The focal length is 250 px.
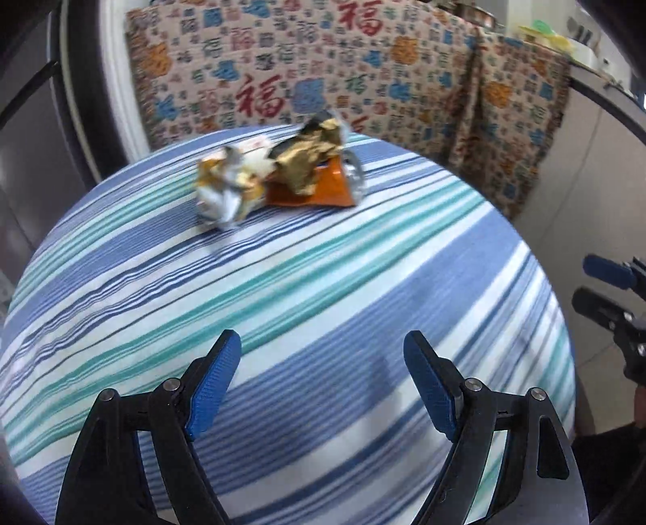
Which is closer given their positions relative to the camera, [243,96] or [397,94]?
[243,96]

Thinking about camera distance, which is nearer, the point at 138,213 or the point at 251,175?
the point at 251,175

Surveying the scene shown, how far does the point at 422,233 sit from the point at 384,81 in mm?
578

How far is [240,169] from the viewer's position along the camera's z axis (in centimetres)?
16.4

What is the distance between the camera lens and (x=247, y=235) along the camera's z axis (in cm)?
20.3

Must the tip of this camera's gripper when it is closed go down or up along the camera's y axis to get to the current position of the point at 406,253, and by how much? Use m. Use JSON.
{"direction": "up", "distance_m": 0.043}

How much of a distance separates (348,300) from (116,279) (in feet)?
0.658

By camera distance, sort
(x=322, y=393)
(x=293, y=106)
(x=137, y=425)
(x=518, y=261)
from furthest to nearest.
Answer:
(x=293, y=106)
(x=518, y=261)
(x=322, y=393)
(x=137, y=425)

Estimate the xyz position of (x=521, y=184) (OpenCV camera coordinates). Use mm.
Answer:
(619, -241, 538)

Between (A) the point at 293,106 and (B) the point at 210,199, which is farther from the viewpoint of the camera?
(A) the point at 293,106

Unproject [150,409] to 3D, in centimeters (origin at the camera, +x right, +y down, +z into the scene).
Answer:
(-5.3, 4.6, 5.3)

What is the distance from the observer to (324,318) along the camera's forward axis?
15.6cm

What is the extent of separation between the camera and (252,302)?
16.1 cm

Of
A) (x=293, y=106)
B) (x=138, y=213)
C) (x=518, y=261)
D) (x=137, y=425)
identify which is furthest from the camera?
(x=293, y=106)

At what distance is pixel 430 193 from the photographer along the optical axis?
261 millimetres

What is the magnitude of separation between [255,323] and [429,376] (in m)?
0.109

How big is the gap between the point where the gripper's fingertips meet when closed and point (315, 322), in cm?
2.4

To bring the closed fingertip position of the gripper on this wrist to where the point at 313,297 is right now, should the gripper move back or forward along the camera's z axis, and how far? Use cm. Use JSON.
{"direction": "forward", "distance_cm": 3.5}

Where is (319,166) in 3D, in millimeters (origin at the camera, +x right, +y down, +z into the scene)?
(0, -80, 195)

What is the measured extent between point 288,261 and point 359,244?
0.059 meters

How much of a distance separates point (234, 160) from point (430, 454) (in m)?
0.228

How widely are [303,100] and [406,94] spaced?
0.309 metres

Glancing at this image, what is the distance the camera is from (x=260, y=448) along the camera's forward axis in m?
0.101

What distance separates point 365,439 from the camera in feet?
0.349

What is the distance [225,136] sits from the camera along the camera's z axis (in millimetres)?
362

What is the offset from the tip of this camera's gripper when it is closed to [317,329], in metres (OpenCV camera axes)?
(-0.001, 0.007, 0.020)

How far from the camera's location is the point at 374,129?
64.3 cm
